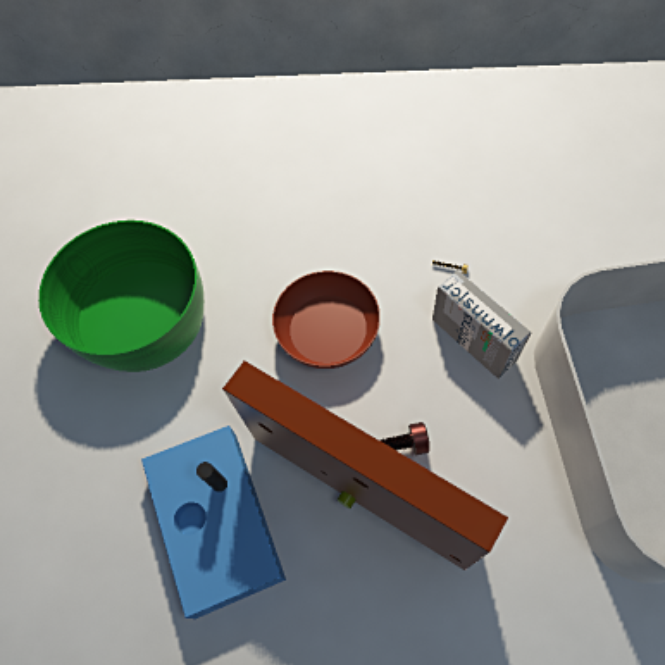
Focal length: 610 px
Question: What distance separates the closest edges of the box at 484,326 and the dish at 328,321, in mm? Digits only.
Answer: 42

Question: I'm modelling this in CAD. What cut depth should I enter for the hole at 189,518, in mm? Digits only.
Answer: 12

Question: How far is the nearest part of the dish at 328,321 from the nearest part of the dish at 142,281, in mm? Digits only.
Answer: 54

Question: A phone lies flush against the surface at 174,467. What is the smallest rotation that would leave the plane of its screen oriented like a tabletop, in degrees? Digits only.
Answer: 0

